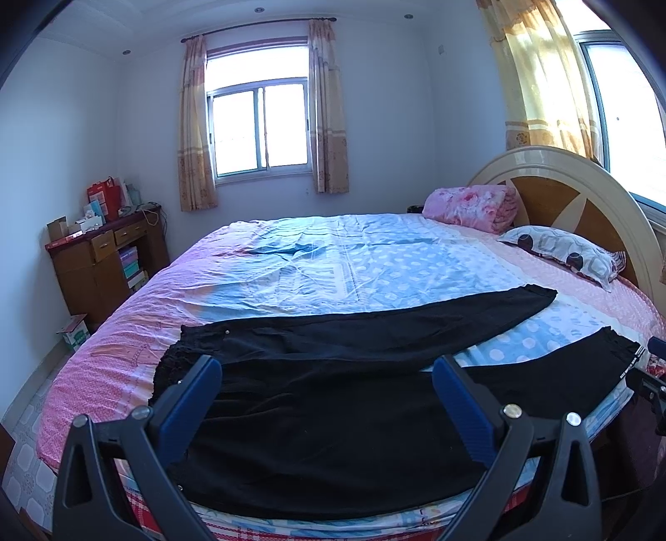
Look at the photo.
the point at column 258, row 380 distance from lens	343 mm.
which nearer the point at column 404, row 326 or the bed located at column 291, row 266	The point at column 404, row 326.
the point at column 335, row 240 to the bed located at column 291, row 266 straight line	322 mm.
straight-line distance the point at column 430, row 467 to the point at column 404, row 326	285 mm.
